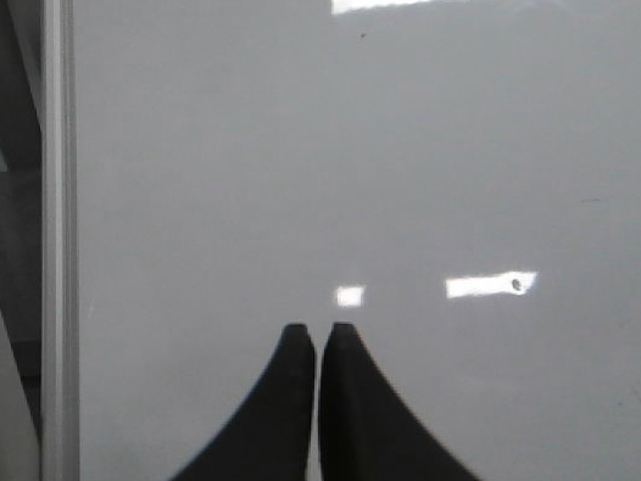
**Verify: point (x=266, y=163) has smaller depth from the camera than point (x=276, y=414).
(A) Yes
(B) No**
B

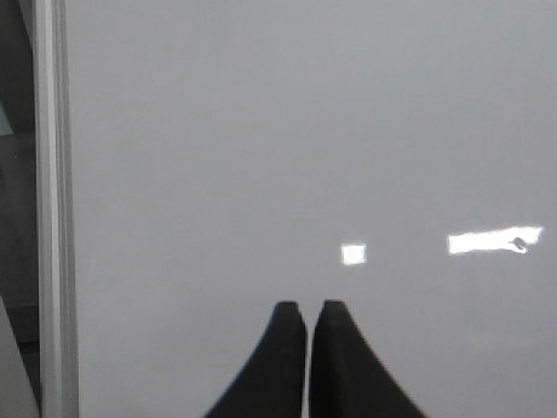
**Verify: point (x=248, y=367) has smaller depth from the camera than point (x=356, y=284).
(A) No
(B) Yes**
B

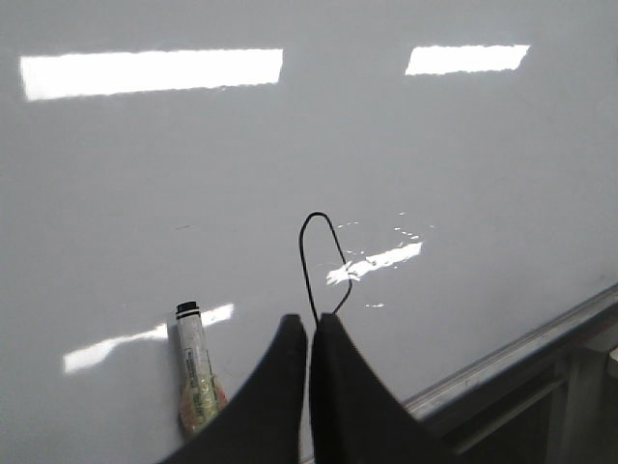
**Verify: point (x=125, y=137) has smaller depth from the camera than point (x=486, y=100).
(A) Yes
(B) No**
A

